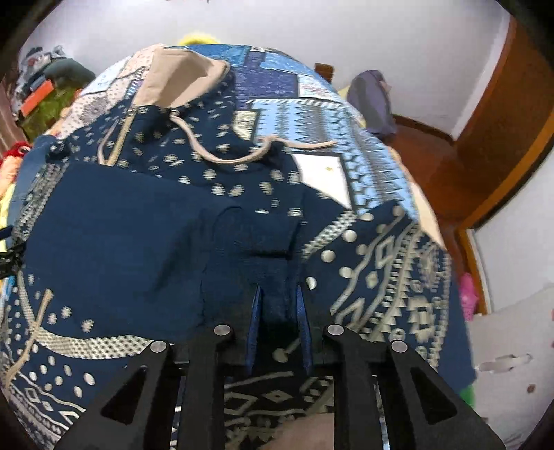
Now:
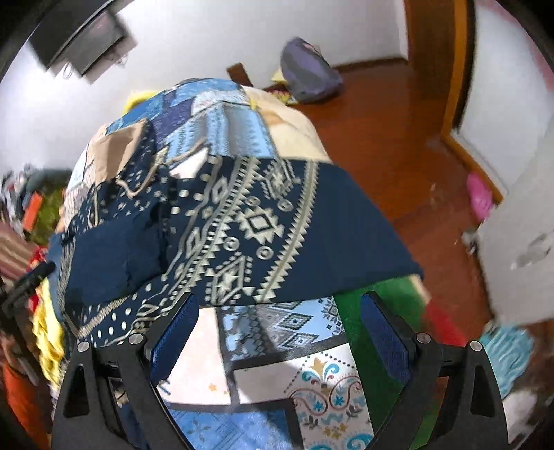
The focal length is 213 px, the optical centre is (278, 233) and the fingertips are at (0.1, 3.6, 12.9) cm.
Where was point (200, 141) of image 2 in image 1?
[328, 143]
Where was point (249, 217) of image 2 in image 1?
[418, 308]
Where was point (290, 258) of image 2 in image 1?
[435, 362]
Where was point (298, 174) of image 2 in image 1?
[441, 267]
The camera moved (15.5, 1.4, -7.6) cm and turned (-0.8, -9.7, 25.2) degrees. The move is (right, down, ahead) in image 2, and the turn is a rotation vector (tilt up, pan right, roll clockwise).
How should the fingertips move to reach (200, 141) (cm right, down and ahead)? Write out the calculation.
Same point in image 1: (328, 143)
Lens distortion: too large to triangulate
Depth ≈ 27.9 cm
Right of the camera ≈ -11.5 cm
Down from the camera ≈ -13.6 cm
Offset = (right, down, depth) - fingertips = (-11.5, -13.6, 27.9) - (0.1, 3.6, 12.9) = (-11.6, -17.2, 15.0) cm
Between the fingers? no
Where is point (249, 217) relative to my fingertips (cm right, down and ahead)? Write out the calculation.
Same point in image 1: (418, 308)
Lens distortion: too large to triangulate
Depth ≈ 17.8 cm
Right of the camera = (x - centre x) * depth / focal length = (249 - 278) * 17.8 / 213 = -2.4 cm
Down from the camera = (y - centre y) * depth / focal length = (217 - 233) * 17.8 / 213 = -1.3 cm
Offset = (right, down, depth) - fingertips = (-2.4, -1.3, 17.8) - (0.1, 3.6, 12.9) = (-2.5, -4.9, 4.9) cm
Between the fingers? no
